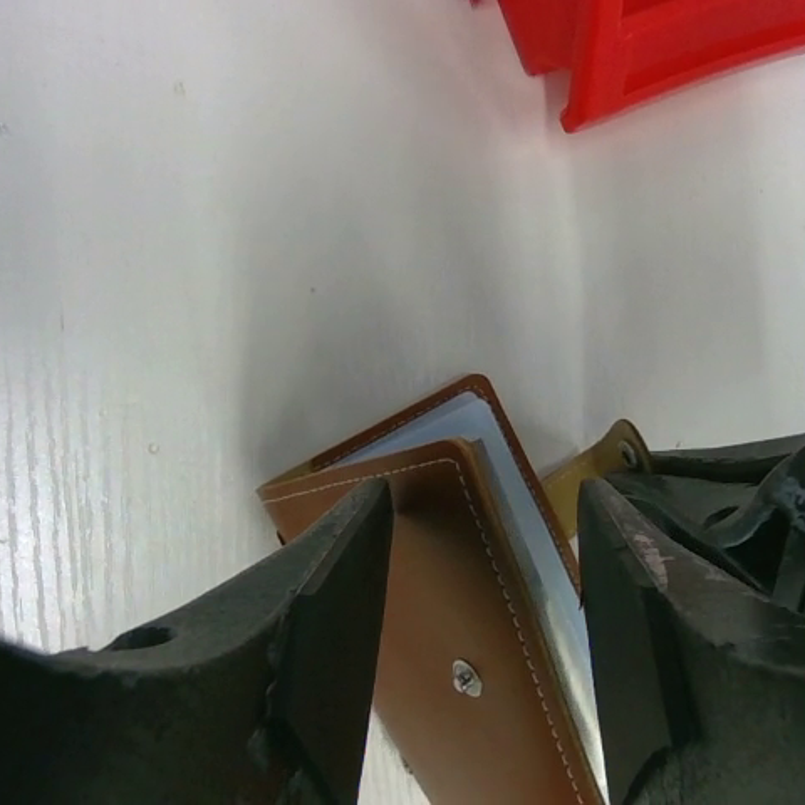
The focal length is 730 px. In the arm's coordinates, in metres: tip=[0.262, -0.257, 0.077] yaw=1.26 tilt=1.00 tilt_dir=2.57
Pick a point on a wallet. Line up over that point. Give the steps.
Wallet: at (483, 695)
Going straight down, the gripper lands at: (399, 482)
Gap right in the picture ≈ 0.001 m
Gap up in the picture ≈ -0.042 m
Picture right, in the arm's axes = (cos(yaw), sin(yaw)) = (cos(1.26), sin(1.26)) = (0.306, 0.952)
Picture up, in the arm's axes = (-sin(yaw), cos(yaw)) = (-0.952, 0.306)
Move = gap right · picture right + gap up · picture up = 0.001 · (0.306, 0.952) + (-0.042) · (-0.952, 0.306) = (0.040, -0.012) m
Target = tip + move = (0.262, -0.257) + (0.040, -0.012) = (0.302, -0.269) m
Distance to move = √(0.040² + (-0.012)²) = 0.042 m
Lined up to begin with (within 0.02 m)? 0.042 ≥ 0.02, so no
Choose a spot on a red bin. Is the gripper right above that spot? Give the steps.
Red bin: at (636, 49)
Going straight down, the gripper lands at: (399, 482)
Gap right in the picture ≈ 0.054 m
Gap up in the picture ≈ 0.118 m
Picture right, in the arm's axes = (cos(yaw), sin(yaw)) = (cos(1.26), sin(1.26)) = (0.306, 0.952)
Picture up, in the arm's axes = (-sin(yaw), cos(yaw)) = (-0.952, 0.306)
Move = gap right · picture right + gap up · picture up = 0.054 · (0.306, 0.952) + 0.118 · (-0.952, 0.306) = (-0.096, 0.088) m
Target = tip + move = (0.262, -0.257) + (-0.096, 0.088) = (0.166, -0.169) m
Distance to move = √((-0.096)² + 0.088²) = 0.130 m
Lined up (within 0.02 m)? 0.130 ≥ 0.02, so no
